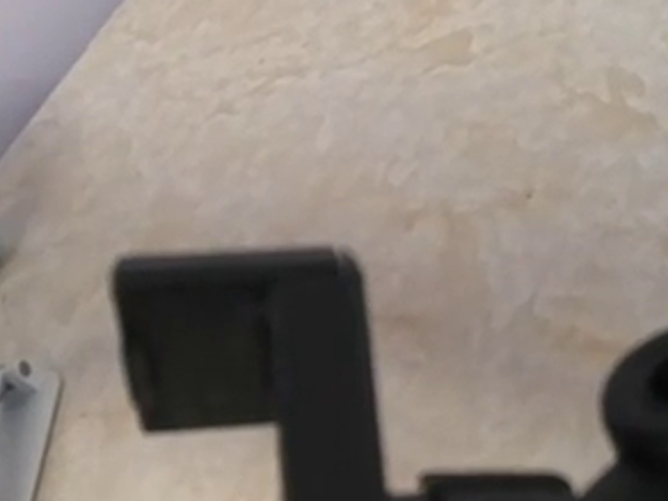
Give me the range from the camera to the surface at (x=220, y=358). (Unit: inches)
approx. 4.5 inches
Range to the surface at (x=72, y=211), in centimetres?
approx. 70.4 centimetres
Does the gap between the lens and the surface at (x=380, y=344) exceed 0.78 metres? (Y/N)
N
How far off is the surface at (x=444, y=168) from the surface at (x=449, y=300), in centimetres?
approx. 7.9 centimetres
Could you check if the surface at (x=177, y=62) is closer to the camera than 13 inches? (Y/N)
N
